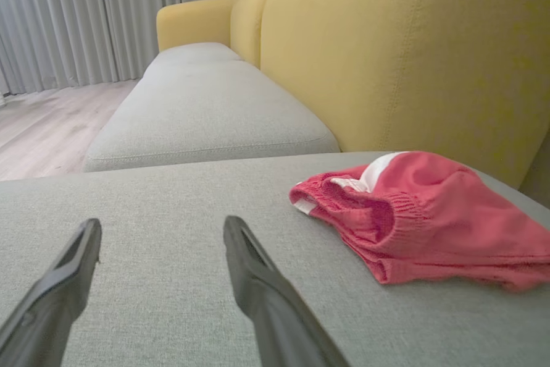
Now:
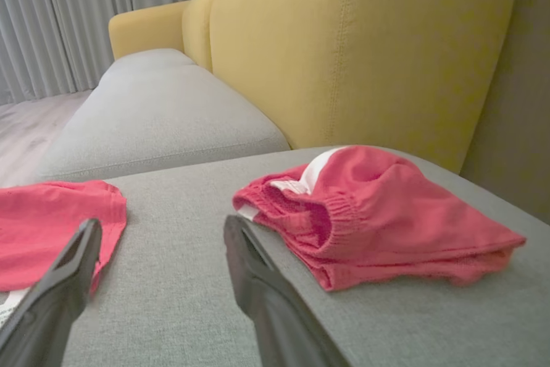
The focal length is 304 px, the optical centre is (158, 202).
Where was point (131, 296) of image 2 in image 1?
[193, 270]
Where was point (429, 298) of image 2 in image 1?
[481, 300]
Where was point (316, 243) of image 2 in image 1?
[374, 239]
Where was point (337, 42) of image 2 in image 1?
[403, 47]
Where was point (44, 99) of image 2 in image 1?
[86, 86]
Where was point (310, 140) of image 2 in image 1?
[362, 144]
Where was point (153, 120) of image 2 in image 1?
[202, 113]
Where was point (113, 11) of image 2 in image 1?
[162, 3]
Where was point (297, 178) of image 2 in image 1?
[357, 177]
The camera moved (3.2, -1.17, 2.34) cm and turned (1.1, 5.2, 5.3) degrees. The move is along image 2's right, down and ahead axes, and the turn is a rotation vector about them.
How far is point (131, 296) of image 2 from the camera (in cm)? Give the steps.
In image 1: (193, 270)
Lens distortion: small
Without the rotation = (193, 270) rotated by (-1.1, -5.2, -5.3) degrees = (172, 273)
Parallax in x = 172 - 131 = 41 px
Pixels from centre = 172 - 158 = 14 px
Depth = (focal length · move right - pixels from centre · move ahead) / parallax = (304 · 3.2 - 14 · 2.34) / 41 = (972.8 - 32.76) / 41 = 940.04 / 41 = 22.9 cm
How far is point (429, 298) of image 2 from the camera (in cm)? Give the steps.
In image 1: (481, 300)
Lens distortion: too large to triangulate
Depth by eye ≈ 19.9 cm
